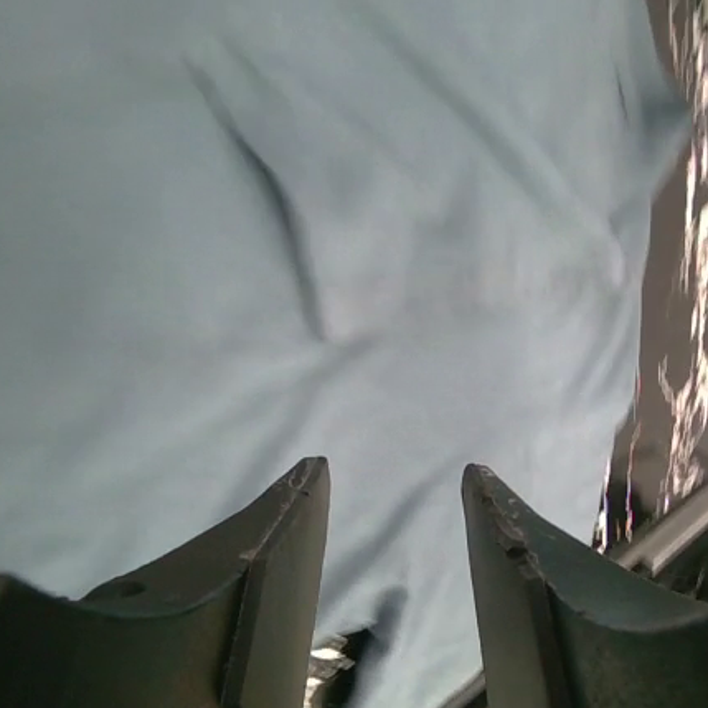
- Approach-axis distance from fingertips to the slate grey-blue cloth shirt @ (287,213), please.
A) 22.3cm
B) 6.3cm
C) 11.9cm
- C
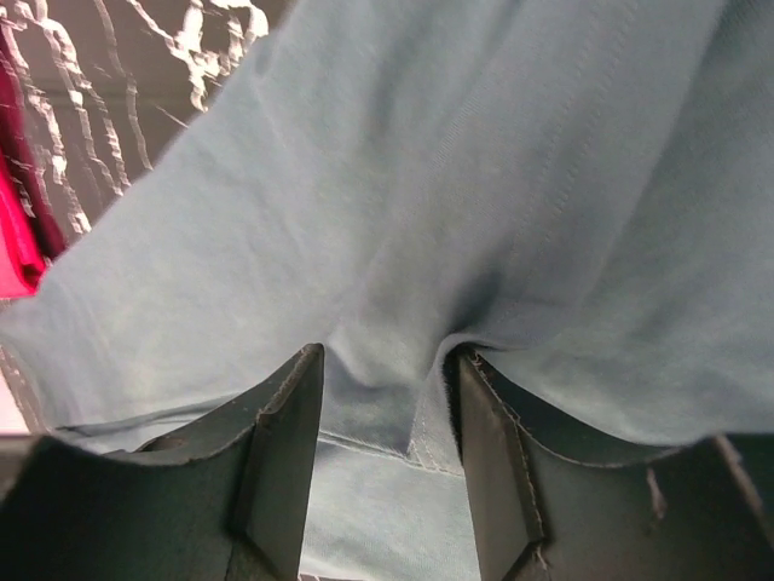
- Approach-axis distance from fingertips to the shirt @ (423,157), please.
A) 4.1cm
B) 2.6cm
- A
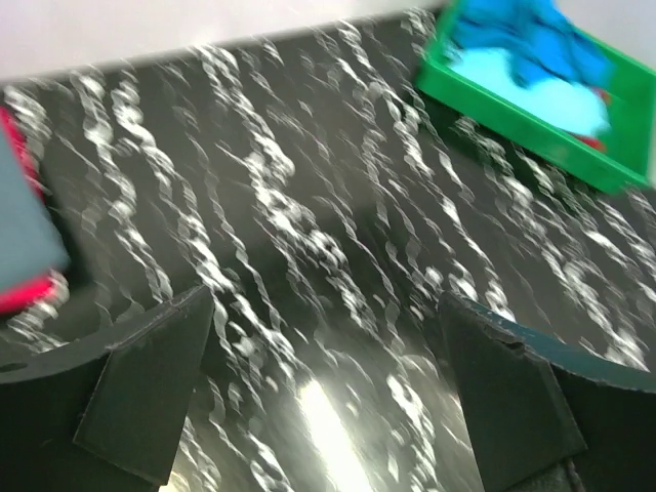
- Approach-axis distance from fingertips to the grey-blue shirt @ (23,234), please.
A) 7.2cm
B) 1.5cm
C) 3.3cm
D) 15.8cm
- D
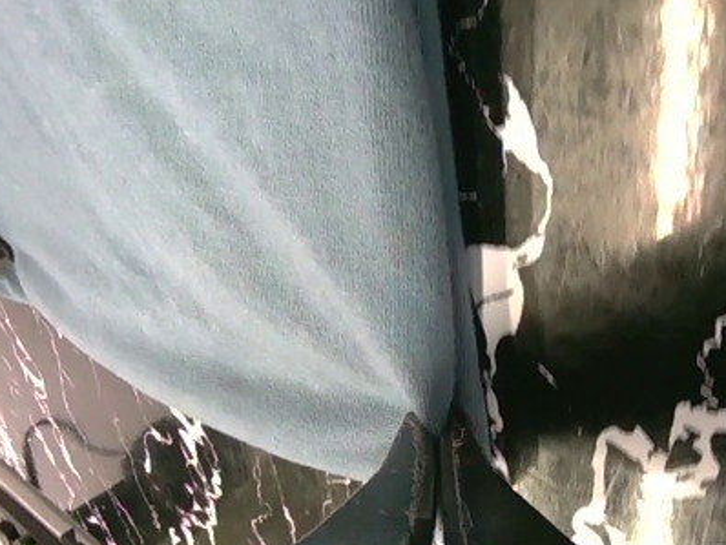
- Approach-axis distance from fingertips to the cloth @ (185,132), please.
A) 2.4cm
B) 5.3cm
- B
